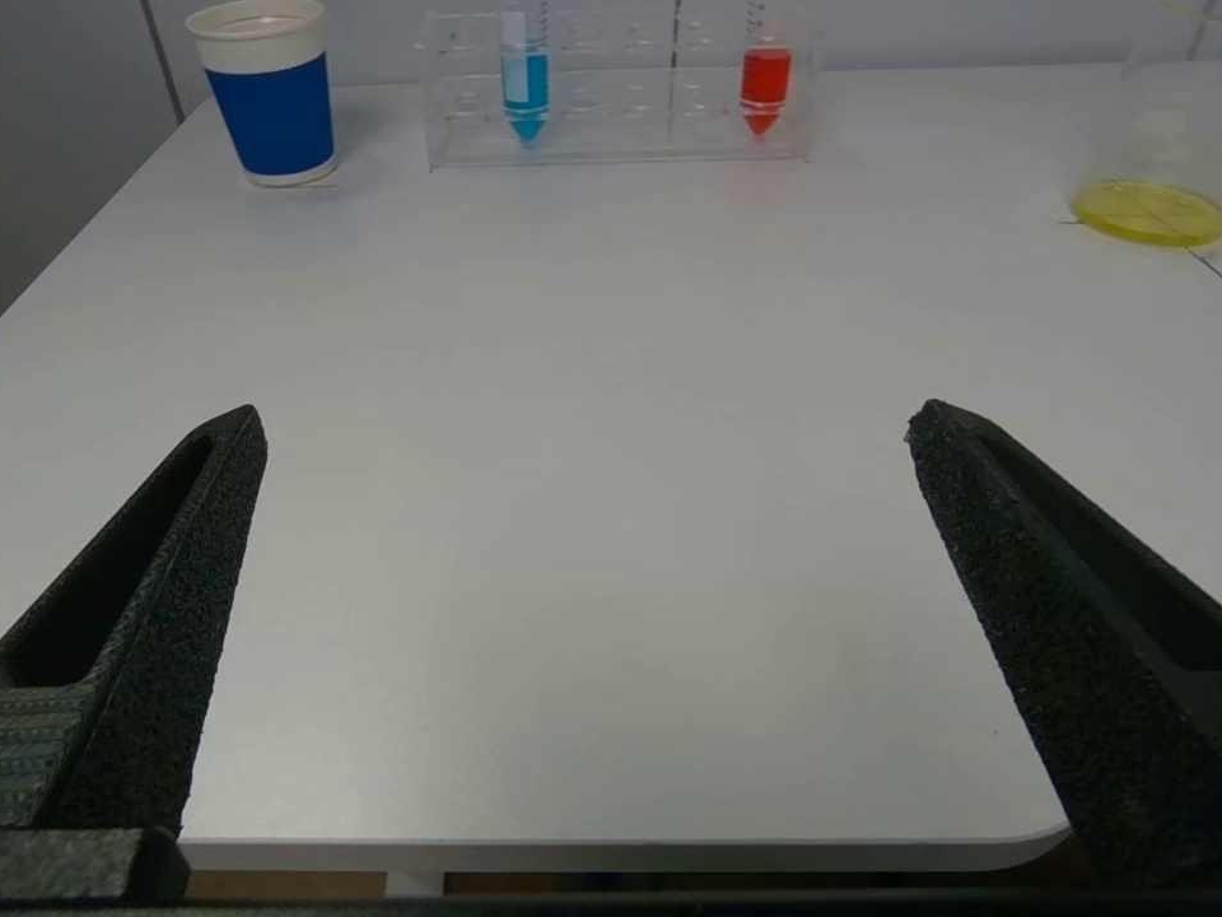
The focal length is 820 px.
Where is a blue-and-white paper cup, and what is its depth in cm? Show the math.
Location: (255, 97)
Endpoints: (215, 96), (328, 88)
Span in the image = √((328 - 215)² + (96 - 88)²) = 113 px
Actual span ≈ 6.5 cm
Depth = focal length × actual span / span in the image = 820 × 6.5 / 113 = 47.2 cm
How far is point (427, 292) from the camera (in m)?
0.415
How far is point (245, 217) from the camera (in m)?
0.487
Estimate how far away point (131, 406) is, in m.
0.357
